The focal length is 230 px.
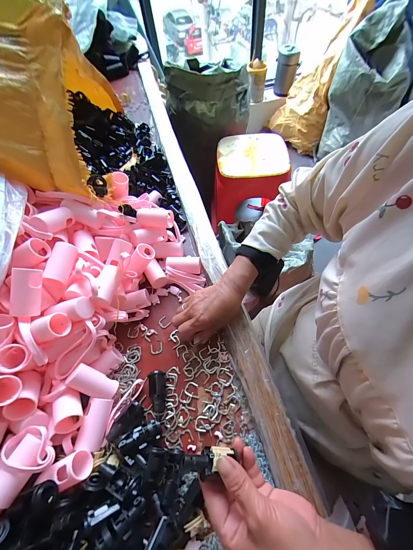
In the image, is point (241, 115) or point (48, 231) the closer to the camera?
point (48, 231)

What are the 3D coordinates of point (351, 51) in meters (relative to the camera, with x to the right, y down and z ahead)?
(0.662, -1.000, 1.065)

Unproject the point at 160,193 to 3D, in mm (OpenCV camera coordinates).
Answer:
(-101, -184, 555)

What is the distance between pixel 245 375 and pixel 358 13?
1.748 meters

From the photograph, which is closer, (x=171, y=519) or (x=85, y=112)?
(x=171, y=519)

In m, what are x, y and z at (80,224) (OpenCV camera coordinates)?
(-0.218, -0.086, 0.435)

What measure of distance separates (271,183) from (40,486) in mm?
974

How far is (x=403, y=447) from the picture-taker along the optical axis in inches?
6.58

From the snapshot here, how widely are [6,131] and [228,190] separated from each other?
28.00 inches

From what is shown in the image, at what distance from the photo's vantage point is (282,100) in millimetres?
1586

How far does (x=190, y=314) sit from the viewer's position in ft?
1.164

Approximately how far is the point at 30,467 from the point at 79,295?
199mm

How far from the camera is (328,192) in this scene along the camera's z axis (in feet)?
0.906

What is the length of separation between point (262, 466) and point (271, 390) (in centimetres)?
9.1

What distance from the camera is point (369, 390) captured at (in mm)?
194

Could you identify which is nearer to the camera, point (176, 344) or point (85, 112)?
point (176, 344)

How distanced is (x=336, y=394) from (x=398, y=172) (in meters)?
0.244

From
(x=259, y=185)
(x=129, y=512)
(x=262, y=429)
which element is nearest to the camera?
(x=129, y=512)

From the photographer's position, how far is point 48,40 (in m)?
0.376

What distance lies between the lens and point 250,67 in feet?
4.818

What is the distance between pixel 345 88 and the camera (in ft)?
3.864

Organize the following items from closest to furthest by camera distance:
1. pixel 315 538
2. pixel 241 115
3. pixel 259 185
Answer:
pixel 315 538 → pixel 259 185 → pixel 241 115

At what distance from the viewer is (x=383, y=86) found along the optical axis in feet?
3.674
